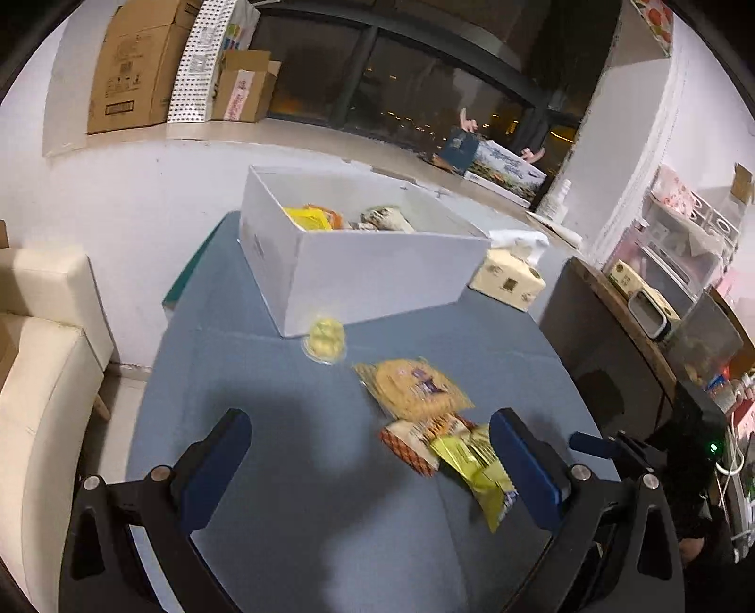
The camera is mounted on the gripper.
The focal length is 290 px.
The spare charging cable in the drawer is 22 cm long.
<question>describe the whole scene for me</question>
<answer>A blue-covered table holds a white open bin with some packets inside, plus several wrapped snacks lying loose in front of it. Behind it is a window ledge with cardboard boxes and dark windows, with a cream seat on the left and a cluttered shelf on the right. Dark gripper fingers with blue pads reach in from the bottom.</answer>
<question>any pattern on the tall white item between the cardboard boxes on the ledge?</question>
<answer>Yes, its white side is covered in rows of small dots.</answer>
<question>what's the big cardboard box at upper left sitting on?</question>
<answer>the window ledge</answer>
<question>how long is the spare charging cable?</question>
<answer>The spare charging cable is 22 cm long.</answer>
<question>Along the viewing direction, how far away is the orange pack at x=411, y=446 (centimetres)? A rough figure will do.</question>
<answer>22</answer>
